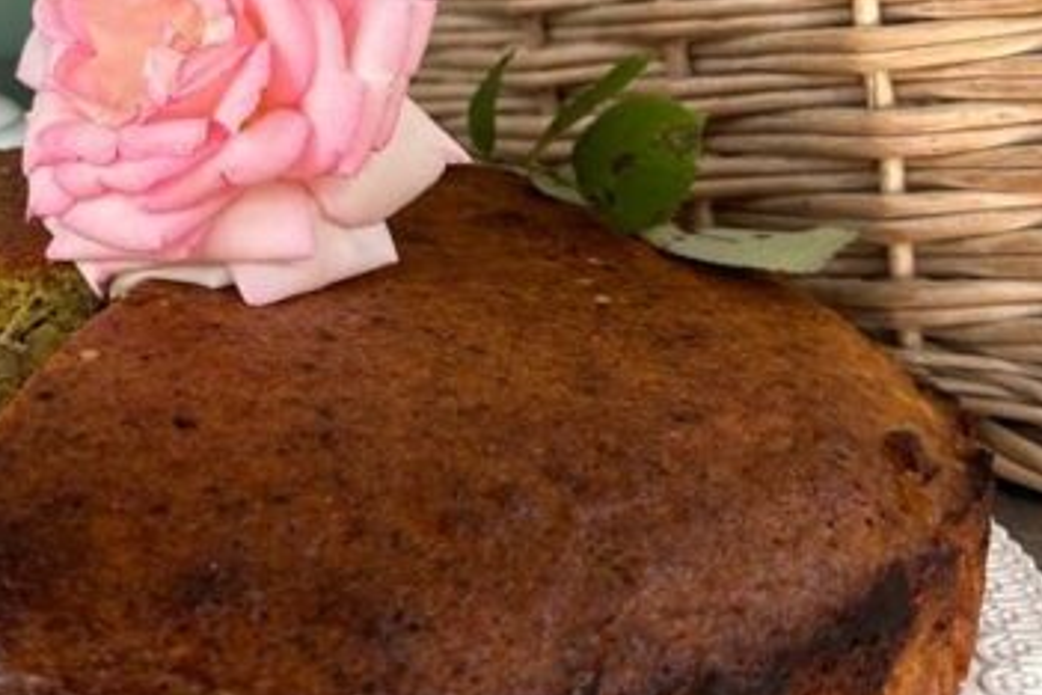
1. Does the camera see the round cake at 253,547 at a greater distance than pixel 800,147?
No.
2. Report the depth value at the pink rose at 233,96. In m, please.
I'd estimate 0.493 m.
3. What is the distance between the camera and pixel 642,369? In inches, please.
Somewhere near 19.6 in.
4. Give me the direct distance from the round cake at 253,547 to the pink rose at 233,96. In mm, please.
That's roughly 84 mm.
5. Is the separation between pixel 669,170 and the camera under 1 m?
Yes.
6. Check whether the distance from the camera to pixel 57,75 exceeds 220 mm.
Yes.
